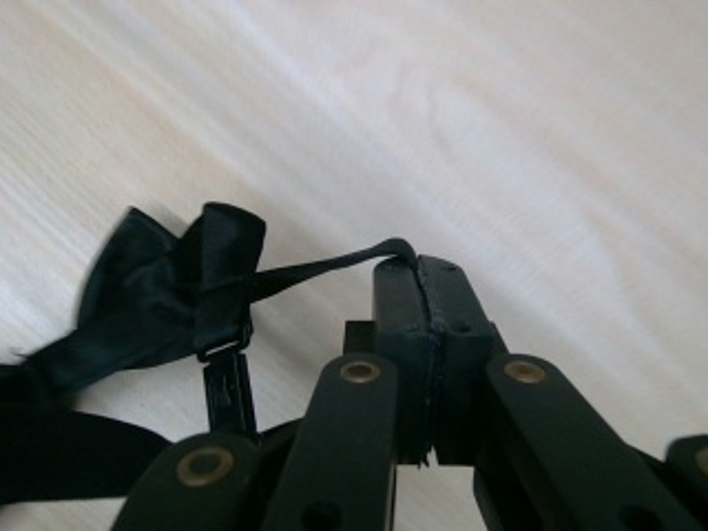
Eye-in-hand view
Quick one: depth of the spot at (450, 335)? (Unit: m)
It's 0.079 m away.
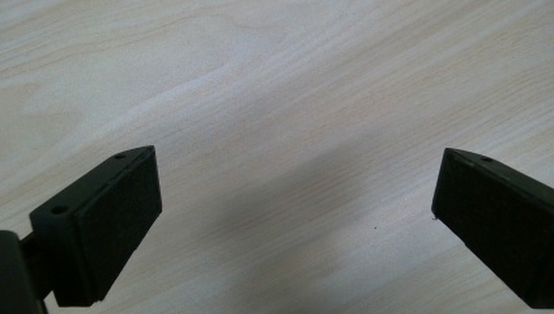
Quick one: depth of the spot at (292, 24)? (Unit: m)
It's 0.139 m away.
